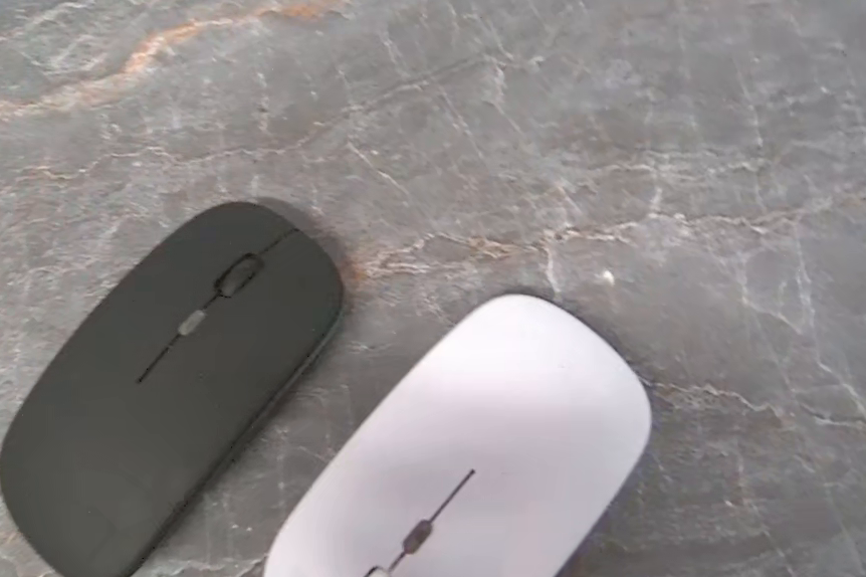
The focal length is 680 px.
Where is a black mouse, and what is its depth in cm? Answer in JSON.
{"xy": [179, 361], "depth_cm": 18.1}
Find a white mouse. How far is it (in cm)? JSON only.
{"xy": [433, 529], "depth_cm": 16.1}
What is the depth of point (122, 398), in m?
0.181
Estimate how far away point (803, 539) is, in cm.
17.4
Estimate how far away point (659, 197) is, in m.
0.207
